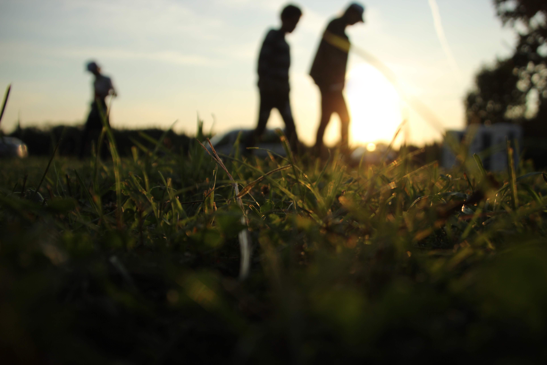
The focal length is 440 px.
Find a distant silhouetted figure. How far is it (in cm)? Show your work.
Location: (335, 71)
Endpoints: (319, 151), (350, 5)
Apparent span = √((350 − 319)² + (151 − 5)²) = 149 px
Actual span ≈ 168.0 cm
Distance = focal length × actual span ÷ apparent span = 440 × 168.0 ÷ 149 = 496.1 cm
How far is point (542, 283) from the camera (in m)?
1.30
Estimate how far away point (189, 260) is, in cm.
159.1
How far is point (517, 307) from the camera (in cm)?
131.3
